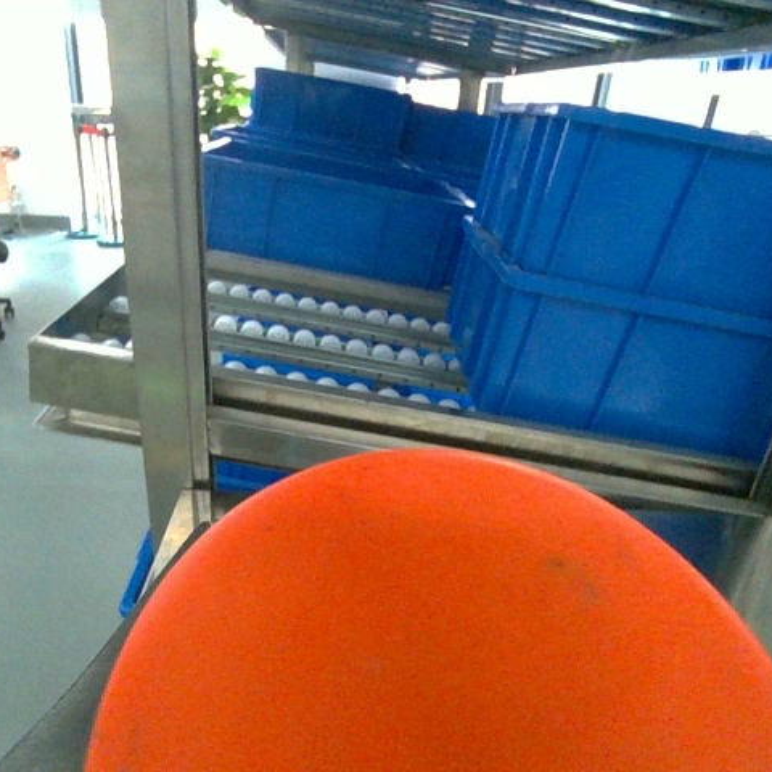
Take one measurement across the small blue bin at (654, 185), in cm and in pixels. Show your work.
True size ≈ 15.9 cm
Endpoints: (634, 292), (667, 123)
Size in pixels = √((667 - 634)² + (292 - 123)²) = 172 px
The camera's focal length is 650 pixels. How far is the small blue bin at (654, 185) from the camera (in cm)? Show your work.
Depth = focal length × true size / size in pixels = 650 × 15.9 / 172 = 60.1 cm
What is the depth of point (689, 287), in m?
0.64
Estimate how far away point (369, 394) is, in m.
0.68
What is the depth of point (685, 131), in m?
0.58
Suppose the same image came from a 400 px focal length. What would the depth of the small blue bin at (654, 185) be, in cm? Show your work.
Depth = focal length × true size / size in pixels = 400 × 15.9 / 172 = 37.0 cm
